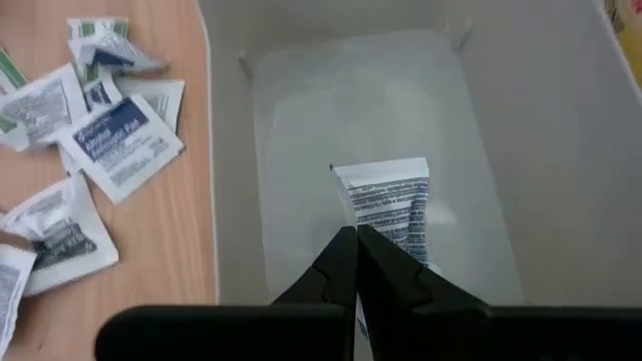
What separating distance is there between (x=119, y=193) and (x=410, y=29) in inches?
7.50

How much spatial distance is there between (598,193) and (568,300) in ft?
0.15

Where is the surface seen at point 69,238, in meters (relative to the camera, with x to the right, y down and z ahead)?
(-0.131, 0.029, 0.166)

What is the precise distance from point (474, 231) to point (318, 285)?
12.3cm

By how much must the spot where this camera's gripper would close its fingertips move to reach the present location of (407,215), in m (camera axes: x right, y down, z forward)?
(0.019, -0.007, 0.006)

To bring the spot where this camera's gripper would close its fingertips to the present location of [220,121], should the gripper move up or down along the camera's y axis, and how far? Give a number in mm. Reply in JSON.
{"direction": "up", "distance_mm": 45}

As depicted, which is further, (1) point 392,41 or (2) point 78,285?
(1) point 392,41

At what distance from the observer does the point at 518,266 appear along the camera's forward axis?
6.08 inches

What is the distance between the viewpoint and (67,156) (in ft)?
0.60

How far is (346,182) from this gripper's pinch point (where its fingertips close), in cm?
1.9

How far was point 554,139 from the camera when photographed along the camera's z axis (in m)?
0.13

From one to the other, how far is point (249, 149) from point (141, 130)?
65mm

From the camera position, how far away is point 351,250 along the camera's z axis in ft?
0.27

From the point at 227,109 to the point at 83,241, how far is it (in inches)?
4.09

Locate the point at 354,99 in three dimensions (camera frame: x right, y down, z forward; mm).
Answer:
(18, -47, 186)

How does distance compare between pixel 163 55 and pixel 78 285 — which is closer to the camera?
pixel 78 285

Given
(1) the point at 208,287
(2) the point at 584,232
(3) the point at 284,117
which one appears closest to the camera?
(2) the point at 584,232

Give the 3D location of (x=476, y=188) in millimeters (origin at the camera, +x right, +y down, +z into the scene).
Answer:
(79, 3, 168)

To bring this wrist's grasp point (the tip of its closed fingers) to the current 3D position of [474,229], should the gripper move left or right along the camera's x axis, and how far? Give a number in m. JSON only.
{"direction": "right", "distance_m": 0.065}

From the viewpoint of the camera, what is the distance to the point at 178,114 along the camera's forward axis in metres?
0.19

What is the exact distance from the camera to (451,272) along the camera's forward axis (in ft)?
0.52

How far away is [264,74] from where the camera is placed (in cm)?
19.2

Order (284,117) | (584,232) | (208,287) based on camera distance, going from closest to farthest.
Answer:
(584,232) → (208,287) → (284,117)

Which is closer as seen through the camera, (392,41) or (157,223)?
(157,223)

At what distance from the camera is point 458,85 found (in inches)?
7.25

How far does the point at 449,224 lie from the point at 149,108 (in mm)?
174

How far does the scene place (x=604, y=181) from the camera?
10.7cm
